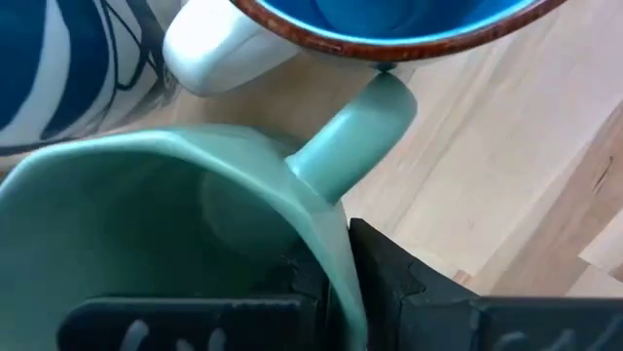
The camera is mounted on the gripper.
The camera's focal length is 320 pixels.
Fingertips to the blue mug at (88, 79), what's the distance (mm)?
92 mm in a straight line.
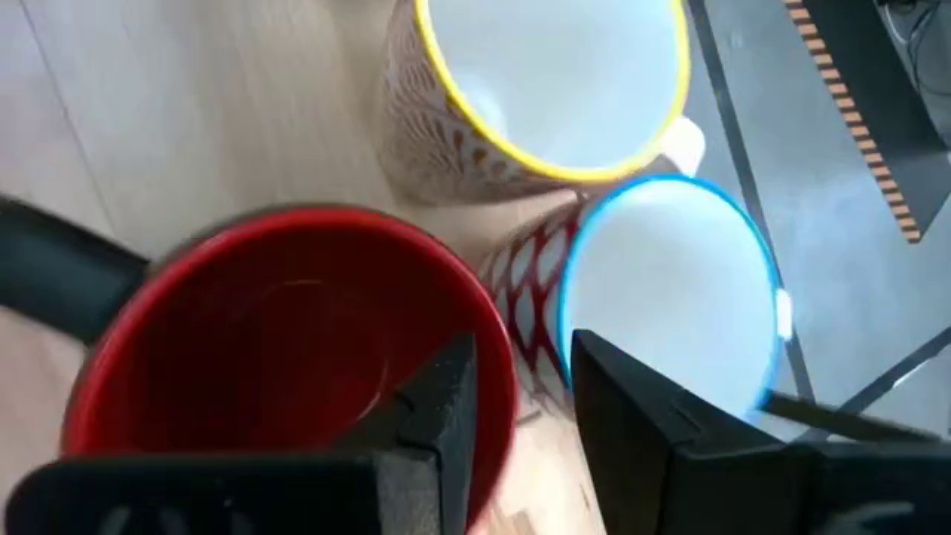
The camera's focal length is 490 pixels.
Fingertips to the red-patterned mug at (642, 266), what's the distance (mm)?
50 mm in a straight line.
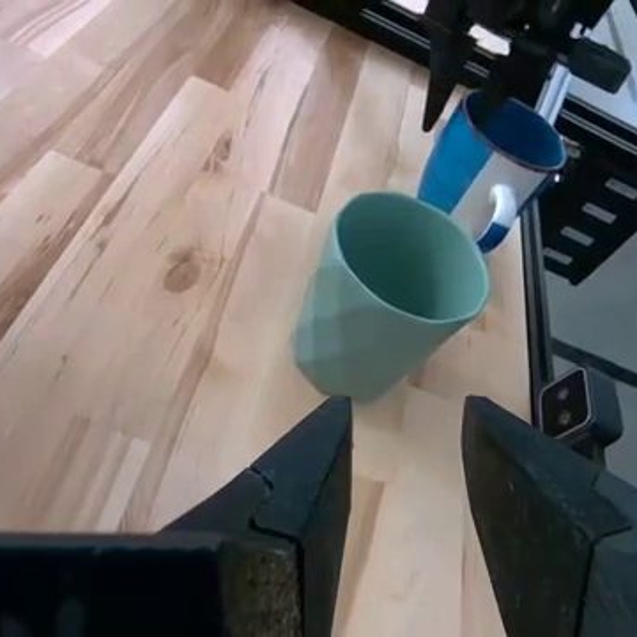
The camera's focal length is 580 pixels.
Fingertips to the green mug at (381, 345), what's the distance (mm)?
177 mm in a straight line.
